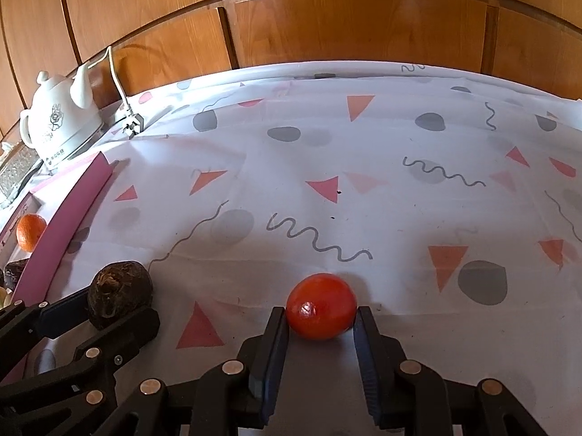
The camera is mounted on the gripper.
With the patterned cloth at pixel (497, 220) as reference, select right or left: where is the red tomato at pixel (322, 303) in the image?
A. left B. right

A

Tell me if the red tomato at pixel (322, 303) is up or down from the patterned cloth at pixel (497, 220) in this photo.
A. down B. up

A

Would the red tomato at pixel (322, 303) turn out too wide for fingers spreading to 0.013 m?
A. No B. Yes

B

